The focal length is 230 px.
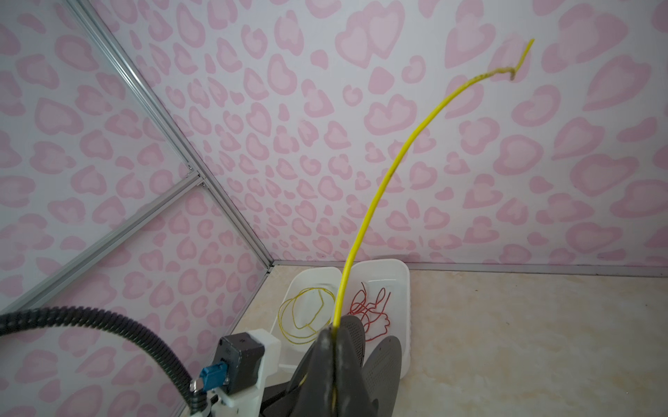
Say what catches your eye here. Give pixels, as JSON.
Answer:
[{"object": "cable", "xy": [364, 226]}]

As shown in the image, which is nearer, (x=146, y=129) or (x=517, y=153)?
(x=517, y=153)

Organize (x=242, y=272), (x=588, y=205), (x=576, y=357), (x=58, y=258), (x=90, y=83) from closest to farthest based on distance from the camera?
(x=576, y=357) → (x=588, y=205) → (x=58, y=258) → (x=90, y=83) → (x=242, y=272)

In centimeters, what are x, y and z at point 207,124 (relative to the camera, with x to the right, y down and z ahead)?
(-34.2, -22.0, 64.1)

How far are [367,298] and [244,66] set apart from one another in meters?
0.585

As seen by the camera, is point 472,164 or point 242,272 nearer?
point 472,164

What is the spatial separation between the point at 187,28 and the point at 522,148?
697 mm

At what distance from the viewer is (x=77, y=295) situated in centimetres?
51.3

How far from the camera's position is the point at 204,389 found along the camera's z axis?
16.5 cm

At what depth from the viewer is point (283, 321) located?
60.6 centimetres

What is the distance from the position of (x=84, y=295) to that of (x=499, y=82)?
905 millimetres

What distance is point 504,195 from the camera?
455 millimetres

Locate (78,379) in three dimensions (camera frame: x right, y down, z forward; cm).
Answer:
(-54.9, 34.3, 50.3)

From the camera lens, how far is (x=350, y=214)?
63.9cm

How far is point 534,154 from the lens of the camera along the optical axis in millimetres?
397

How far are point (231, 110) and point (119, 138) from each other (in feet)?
0.967

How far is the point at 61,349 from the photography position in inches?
19.19

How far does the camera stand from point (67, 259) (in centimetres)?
50.4
